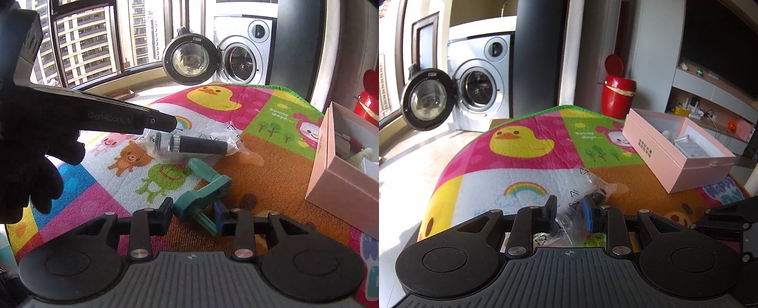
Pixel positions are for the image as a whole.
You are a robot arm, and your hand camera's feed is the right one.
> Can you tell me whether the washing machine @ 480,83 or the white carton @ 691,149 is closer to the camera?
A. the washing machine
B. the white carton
B.
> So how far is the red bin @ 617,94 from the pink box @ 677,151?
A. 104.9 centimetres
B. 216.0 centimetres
A.
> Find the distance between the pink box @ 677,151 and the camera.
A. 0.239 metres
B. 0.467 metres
A.
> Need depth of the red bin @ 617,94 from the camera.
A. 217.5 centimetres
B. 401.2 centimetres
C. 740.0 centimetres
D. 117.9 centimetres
D.
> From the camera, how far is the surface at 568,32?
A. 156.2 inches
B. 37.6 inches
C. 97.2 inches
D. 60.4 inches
B.
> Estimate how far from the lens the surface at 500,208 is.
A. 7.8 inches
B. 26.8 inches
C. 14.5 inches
A.
